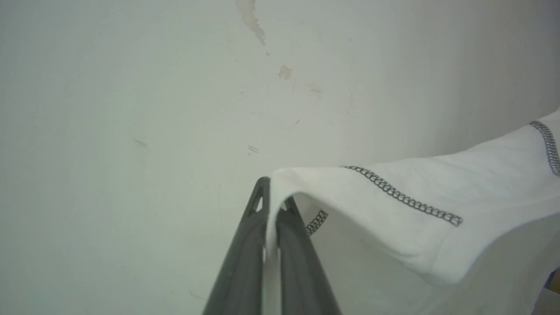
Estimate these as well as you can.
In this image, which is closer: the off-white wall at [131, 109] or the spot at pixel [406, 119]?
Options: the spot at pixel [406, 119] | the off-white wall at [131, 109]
the off-white wall at [131, 109]

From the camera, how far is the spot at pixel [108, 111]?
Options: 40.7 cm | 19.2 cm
19.2 cm

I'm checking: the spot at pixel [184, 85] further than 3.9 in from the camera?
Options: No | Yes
Yes

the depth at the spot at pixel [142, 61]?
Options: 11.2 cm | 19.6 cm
19.6 cm

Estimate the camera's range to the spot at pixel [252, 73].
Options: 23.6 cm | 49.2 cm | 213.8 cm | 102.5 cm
23.6 cm

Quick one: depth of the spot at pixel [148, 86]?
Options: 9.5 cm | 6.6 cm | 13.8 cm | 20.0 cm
20.0 cm

